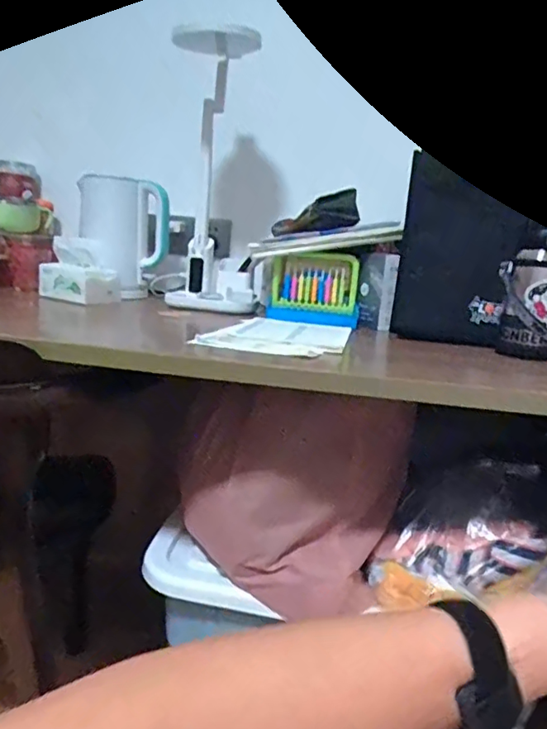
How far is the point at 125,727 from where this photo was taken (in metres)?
0.21

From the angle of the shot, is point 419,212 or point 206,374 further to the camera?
point 419,212

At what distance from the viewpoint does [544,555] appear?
0.75 metres

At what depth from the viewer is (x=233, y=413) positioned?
2.665 ft

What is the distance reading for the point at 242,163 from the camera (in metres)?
1.28

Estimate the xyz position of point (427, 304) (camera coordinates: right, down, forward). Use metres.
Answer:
(0.272, -0.106, 0.977)

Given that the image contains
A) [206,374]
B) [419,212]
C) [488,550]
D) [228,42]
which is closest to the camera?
[206,374]

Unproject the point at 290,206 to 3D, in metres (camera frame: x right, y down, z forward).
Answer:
(0.045, -0.423, 1.478)

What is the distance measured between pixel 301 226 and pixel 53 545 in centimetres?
72.9

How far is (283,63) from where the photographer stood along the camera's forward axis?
121.8cm

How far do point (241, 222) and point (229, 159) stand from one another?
17.2cm

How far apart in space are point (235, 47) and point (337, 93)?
377mm

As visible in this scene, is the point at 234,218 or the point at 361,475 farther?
the point at 234,218

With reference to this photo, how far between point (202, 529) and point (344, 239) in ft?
1.92

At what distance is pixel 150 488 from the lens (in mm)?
1080

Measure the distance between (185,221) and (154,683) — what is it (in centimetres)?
115.5

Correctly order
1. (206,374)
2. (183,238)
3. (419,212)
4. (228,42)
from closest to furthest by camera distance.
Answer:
(206,374) < (419,212) < (228,42) < (183,238)

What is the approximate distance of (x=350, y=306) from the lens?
3.463 ft

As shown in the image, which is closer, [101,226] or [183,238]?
[101,226]

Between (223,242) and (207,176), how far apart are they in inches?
7.70

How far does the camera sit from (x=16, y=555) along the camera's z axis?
936 millimetres

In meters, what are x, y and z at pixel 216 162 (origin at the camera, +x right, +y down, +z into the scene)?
(-0.123, -0.437, 1.198)

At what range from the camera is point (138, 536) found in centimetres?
110.9
